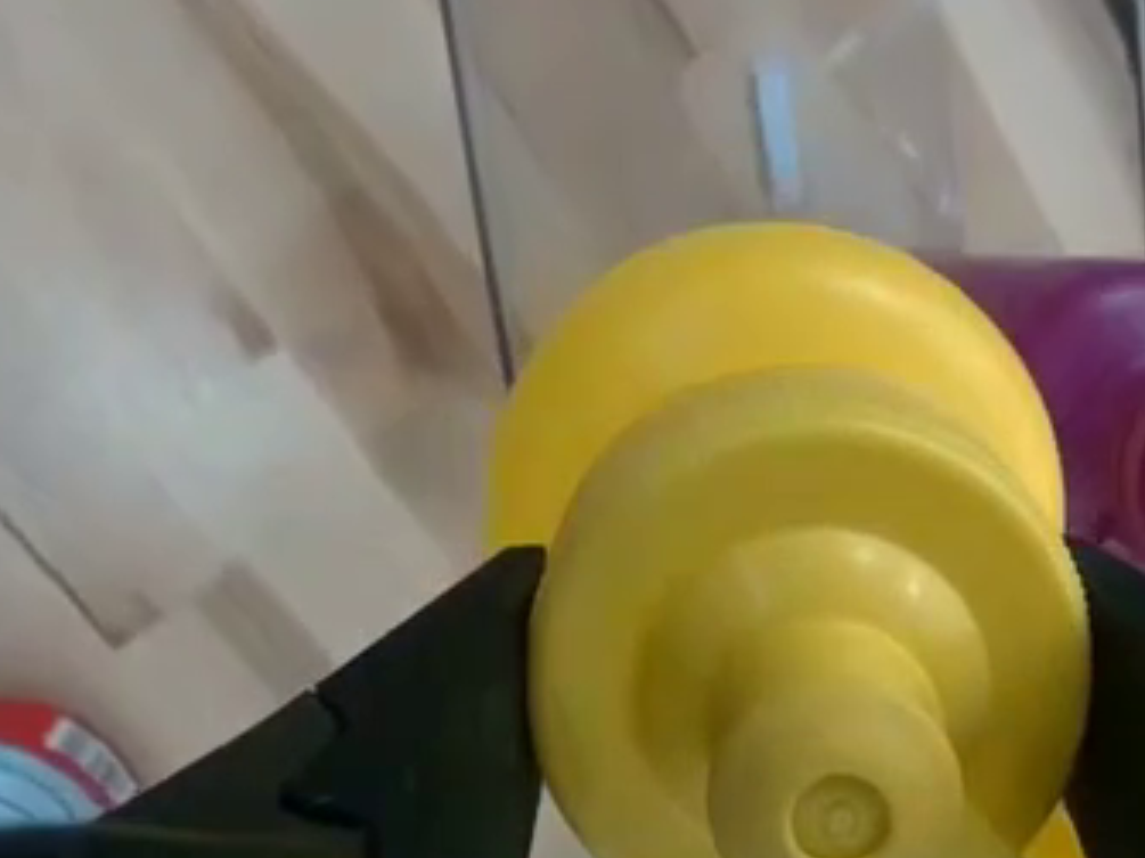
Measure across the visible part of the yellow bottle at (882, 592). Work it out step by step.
True size: about 4.2 cm
Endpoints: (539, 598), (1079, 589)
Size in the image = sqrt((1079 - 539)^2 + (598 - 589)^2) = 540 px
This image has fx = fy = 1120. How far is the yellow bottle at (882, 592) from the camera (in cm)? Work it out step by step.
Distance from the camera = focal length * true size / size in the image = 1120 * 4.2 / 540 = 8.7 cm
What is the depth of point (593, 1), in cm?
31.9
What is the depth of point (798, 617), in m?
0.083
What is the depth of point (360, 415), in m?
0.321
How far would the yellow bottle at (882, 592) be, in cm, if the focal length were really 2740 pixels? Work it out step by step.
Distance from the camera = focal length * true size / size in the image = 2740 * 4.2 / 540 = 21.3 cm
